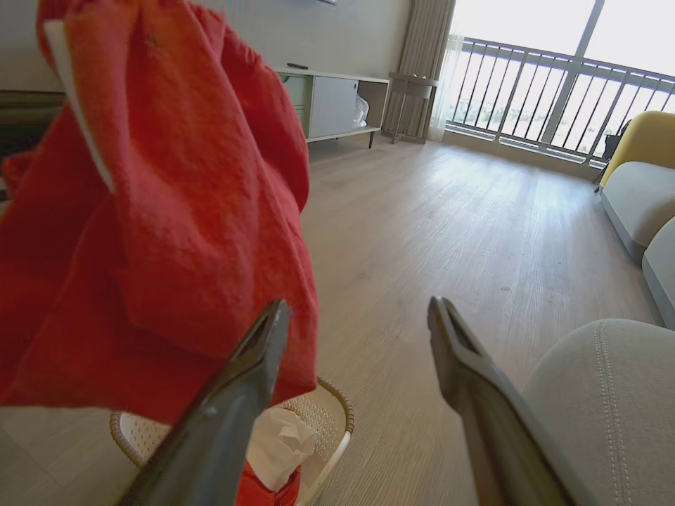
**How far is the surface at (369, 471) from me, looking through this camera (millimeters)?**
581

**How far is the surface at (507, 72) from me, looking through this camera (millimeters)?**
3087

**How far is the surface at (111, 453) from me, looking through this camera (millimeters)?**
557

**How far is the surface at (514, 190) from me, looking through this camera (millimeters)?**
2205

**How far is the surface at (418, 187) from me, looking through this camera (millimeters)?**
1977

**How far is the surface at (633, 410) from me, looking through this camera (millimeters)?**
318

